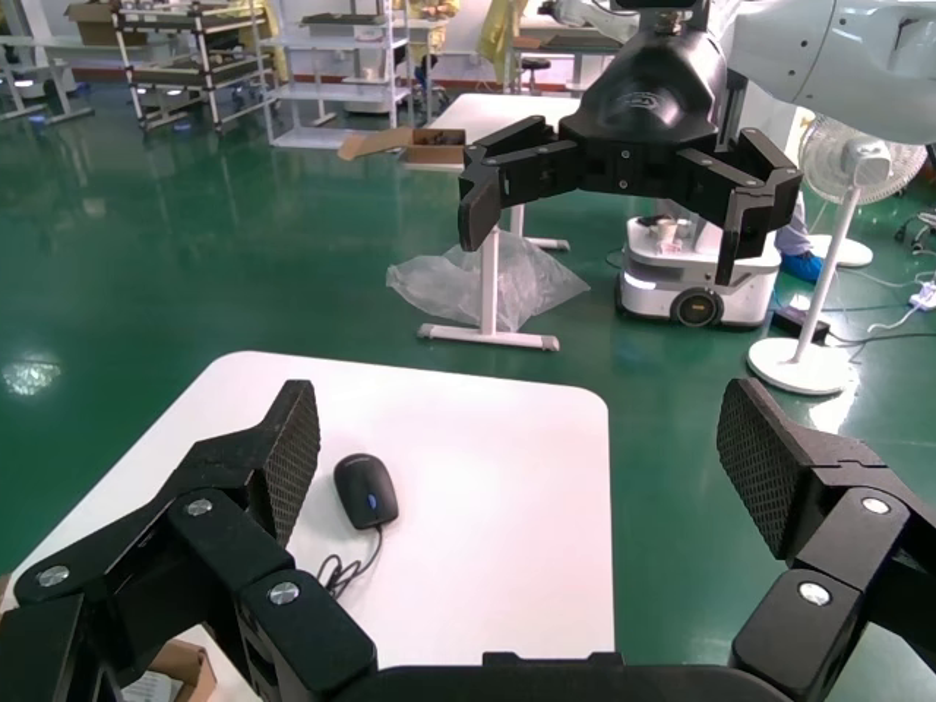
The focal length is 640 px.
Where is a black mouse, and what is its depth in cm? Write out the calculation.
Location: (363, 478)
Edges: (354, 455), (377, 525)
Size in the image = sqrt((377 - 354)^2 + (525 - 455)^2) = 74 px
Physical size ≈ 7.6 cm
Distance = focal length * physical size / size in the image = 640 * 7.6 / 74 = 65.7 cm
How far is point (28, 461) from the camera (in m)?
1.63
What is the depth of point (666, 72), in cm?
29.1
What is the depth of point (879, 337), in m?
2.04
